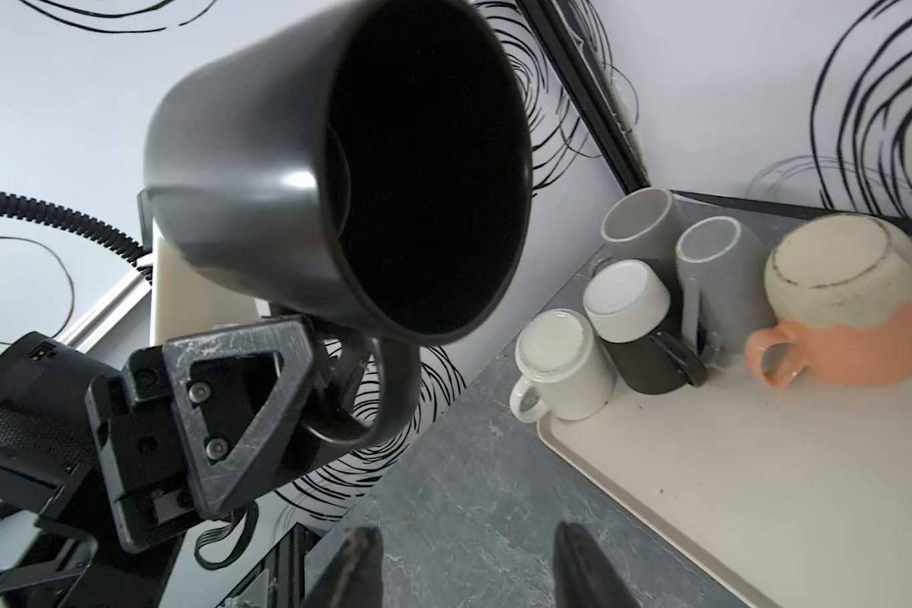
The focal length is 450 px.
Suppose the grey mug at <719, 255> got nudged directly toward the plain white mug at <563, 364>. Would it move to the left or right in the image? left
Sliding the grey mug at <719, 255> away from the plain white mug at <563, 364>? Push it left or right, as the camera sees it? right
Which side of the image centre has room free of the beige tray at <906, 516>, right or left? left
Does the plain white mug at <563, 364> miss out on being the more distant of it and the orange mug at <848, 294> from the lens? no
